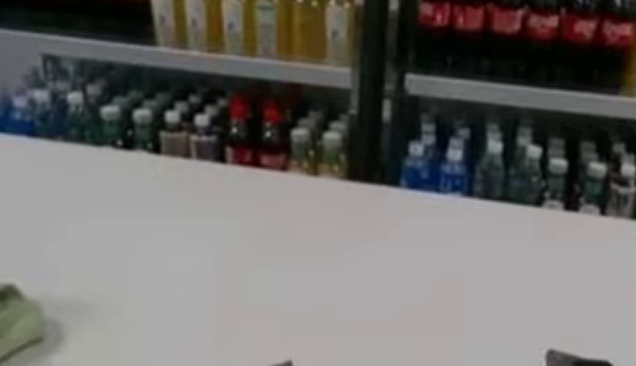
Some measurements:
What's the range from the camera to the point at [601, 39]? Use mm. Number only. 1216
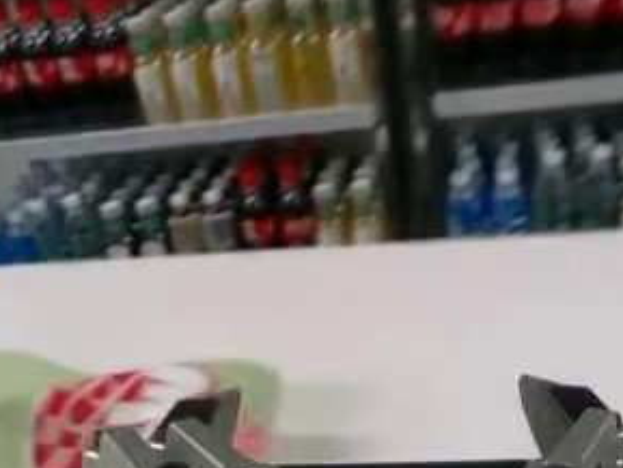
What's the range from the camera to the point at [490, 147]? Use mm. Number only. 1404
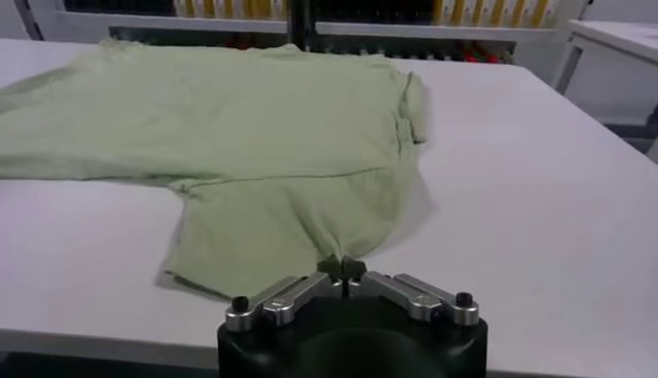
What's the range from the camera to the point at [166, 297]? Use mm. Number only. 216
